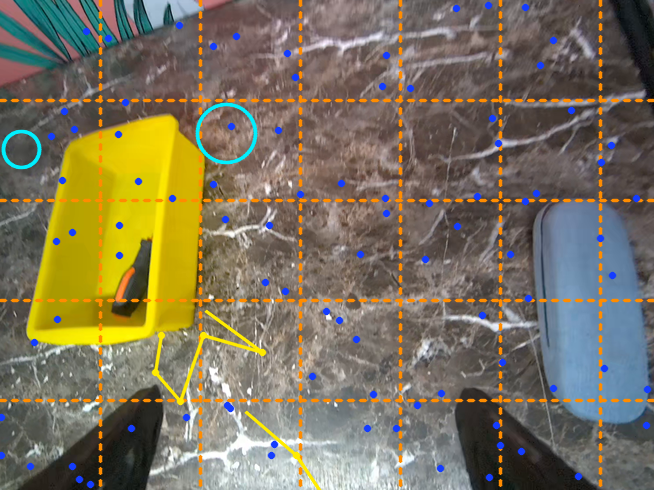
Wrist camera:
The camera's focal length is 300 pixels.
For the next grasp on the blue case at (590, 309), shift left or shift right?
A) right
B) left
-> A) right
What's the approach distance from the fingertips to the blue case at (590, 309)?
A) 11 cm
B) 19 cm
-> A) 11 cm
